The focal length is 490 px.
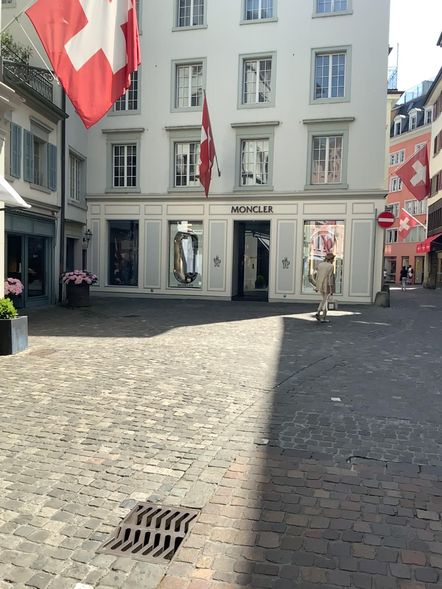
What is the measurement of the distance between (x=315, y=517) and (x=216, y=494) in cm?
61

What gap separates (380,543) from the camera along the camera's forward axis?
242 cm

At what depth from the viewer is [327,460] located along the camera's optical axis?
11.3ft

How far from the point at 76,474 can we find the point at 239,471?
1062 millimetres

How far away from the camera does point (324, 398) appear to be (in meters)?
4.94

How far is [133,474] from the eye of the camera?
323 centimetres

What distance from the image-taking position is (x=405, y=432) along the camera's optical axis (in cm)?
393

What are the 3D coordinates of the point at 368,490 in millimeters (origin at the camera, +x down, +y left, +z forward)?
(1200, -890, 2992)

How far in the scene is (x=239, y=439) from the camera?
384 centimetres

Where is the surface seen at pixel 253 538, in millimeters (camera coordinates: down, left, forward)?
(1241, -158, 2486)

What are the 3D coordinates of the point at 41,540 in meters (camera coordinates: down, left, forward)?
(1.23, 0.89, 2.44)

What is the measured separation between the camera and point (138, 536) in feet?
8.40

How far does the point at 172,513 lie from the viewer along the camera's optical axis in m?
2.76

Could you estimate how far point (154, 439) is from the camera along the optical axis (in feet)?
12.5
